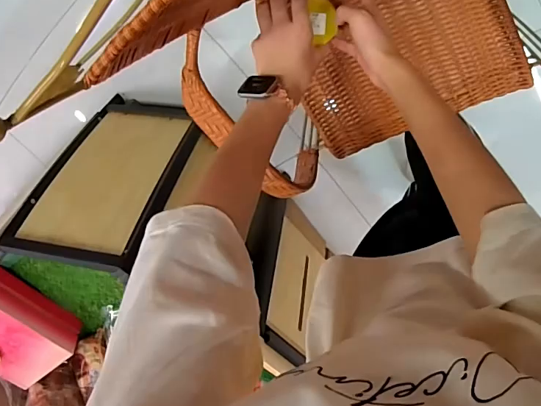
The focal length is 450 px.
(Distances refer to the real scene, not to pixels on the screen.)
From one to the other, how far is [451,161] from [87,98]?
1.329 meters

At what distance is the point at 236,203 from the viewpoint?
0.433 meters

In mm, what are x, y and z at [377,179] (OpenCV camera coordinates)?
(341, -81, 1416)

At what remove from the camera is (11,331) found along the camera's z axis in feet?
3.056

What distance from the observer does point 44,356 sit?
1.027 meters

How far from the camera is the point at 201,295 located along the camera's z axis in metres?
0.330

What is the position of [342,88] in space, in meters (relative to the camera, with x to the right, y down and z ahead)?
(0.124, -0.206, 0.778)

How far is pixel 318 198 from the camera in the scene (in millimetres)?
1495

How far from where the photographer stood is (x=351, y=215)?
1482 millimetres

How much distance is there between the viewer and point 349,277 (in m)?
0.623

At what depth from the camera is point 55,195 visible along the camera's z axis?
3.016ft

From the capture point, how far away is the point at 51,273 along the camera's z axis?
0.963 m

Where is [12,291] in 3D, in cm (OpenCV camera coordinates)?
(-62.7, 19.1, 94.6)

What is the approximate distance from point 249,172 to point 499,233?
0.244 meters
